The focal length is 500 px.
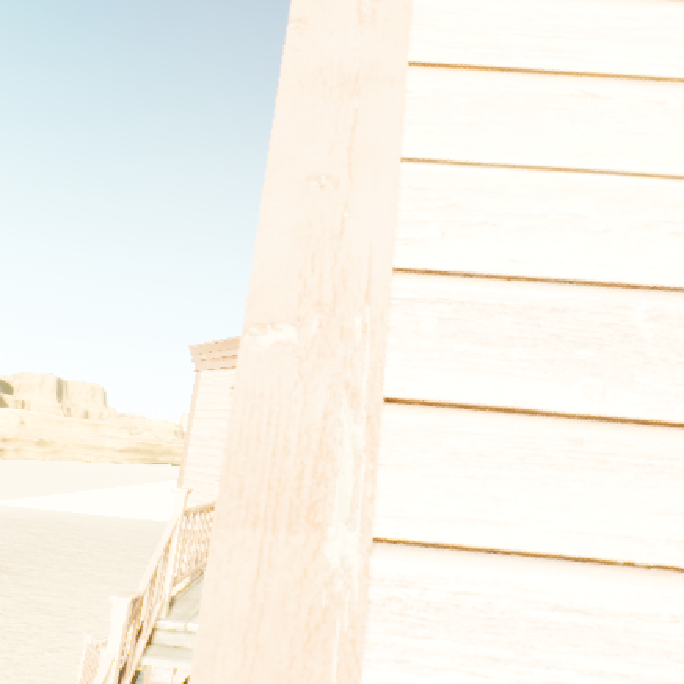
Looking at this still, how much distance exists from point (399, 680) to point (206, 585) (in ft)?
0.76

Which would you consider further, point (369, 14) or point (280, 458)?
point (369, 14)

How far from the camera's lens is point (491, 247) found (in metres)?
0.67

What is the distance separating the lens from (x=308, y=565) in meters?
0.56

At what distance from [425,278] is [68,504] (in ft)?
148

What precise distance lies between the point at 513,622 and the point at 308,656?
227 mm

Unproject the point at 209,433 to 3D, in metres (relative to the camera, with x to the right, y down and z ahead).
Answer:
(-2.44, 1.67, 9.37)

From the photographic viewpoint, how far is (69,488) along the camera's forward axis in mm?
49971

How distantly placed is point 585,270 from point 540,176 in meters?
0.15

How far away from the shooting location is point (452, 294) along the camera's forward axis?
0.65 metres

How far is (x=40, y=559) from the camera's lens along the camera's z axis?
21.5 metres

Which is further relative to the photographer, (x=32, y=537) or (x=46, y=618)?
(x=32, y=537)

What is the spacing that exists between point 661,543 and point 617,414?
15 cm

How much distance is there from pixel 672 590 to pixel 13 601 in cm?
2027

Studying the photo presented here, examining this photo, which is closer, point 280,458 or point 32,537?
point 280,458

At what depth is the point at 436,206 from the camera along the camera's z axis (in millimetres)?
681

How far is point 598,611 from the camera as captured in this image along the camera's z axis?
57 cm

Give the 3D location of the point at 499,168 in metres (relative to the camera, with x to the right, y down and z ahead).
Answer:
(0.22, -0.24, 0.69)

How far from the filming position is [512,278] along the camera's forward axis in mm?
656

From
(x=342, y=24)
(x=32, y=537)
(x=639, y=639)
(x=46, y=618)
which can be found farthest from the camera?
(x=32, y=537)

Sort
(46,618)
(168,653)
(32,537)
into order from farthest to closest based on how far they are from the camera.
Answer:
(32,537) > (46,618) > (168,653)

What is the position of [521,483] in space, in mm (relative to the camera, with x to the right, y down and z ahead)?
(212, 165, 600)

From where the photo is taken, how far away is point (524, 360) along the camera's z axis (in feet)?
2.07
